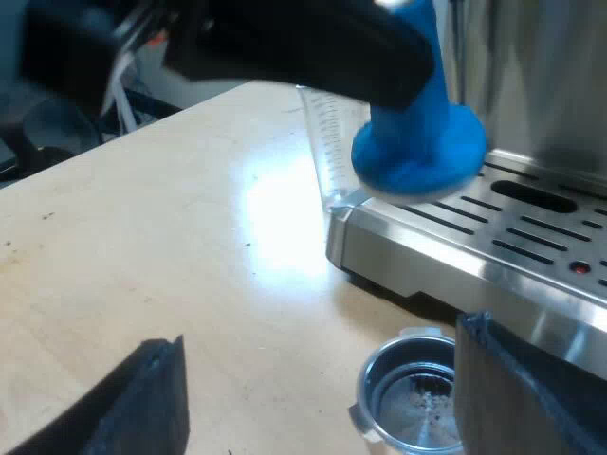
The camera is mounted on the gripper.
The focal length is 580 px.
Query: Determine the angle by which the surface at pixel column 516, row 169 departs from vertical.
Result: 88°
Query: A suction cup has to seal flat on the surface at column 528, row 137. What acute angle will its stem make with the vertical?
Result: 90°
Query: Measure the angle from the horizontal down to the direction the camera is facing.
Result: 33°
